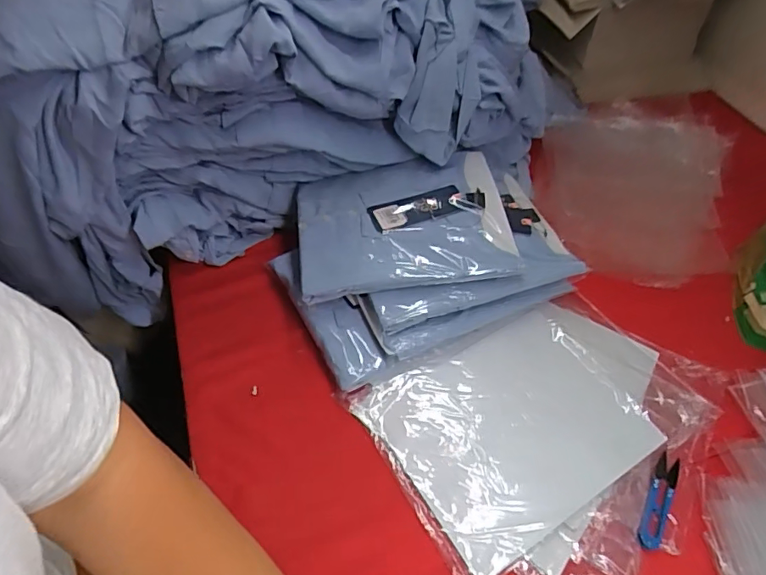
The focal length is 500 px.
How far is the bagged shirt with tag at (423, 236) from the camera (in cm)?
62.4
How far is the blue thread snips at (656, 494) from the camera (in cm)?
50.1
